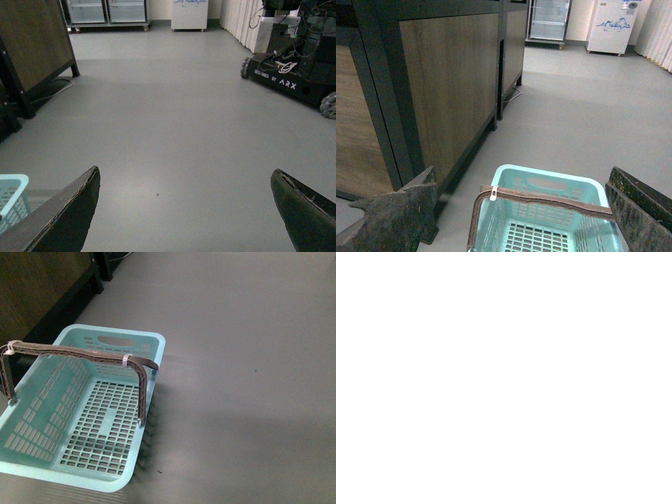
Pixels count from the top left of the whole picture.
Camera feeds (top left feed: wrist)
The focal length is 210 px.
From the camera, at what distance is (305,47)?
0.996 meters

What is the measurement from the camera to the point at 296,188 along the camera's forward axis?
8.3cm

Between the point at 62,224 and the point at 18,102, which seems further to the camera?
the point at 18,102

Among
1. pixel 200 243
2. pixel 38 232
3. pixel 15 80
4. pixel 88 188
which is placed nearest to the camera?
pixel 38 232

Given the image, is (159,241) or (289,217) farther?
(159,241)

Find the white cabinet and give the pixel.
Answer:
[189, 13]

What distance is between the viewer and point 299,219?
8.1 centimetres

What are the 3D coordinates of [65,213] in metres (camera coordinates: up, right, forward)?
(-0.029, -0.035, 0.071)

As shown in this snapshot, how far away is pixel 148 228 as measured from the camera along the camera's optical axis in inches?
23.15

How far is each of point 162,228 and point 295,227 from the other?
1.853 ft

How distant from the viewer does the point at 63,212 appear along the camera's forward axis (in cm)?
7.0

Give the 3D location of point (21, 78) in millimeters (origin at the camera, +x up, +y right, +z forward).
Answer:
(247, -722, 1020)

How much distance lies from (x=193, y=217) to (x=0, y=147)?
87.6 centimetres

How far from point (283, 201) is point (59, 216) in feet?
0.290

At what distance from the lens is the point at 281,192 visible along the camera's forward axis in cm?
9.1

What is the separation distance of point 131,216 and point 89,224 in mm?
581

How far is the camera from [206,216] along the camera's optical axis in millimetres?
613

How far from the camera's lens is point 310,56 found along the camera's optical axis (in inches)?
38.30
